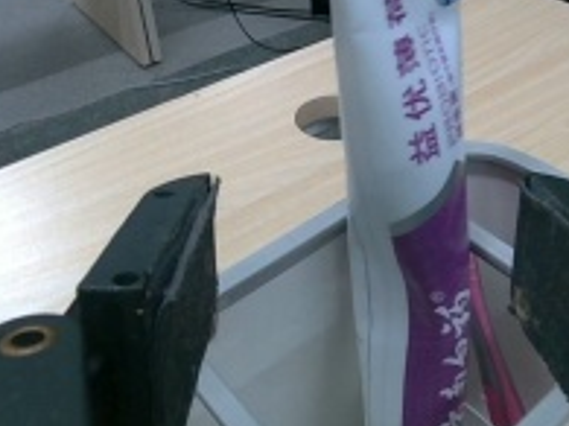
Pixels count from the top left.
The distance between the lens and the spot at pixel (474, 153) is 18.6 centimeters.
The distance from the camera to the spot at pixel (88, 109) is 161.0 centimeters.
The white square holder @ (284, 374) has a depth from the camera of 18.7 centimeters.
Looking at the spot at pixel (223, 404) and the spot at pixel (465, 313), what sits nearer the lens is the spot at pixel (223, 404).
